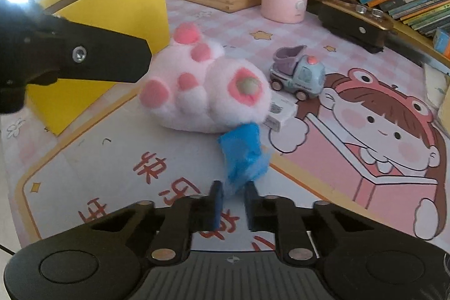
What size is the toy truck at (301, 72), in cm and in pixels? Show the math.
Physical size ≈ 5.8 cm
Edges: (271, 65), (325, 78)
Size in pixels = √((325 - 271)² + (78 - 65)²) = 56 px
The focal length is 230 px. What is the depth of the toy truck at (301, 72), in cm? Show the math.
Distance = focal length · physical size / size in pixels = 230 · 5.8 / 56 = 23.8 cm
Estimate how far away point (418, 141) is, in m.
0.20
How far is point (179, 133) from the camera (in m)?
0.21
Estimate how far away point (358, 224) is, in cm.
7.1
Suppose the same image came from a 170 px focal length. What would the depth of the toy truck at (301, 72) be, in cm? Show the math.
Distance = focal length · physical size / size in pixels = 170 · 5.8 / 56 = 17.6 cm
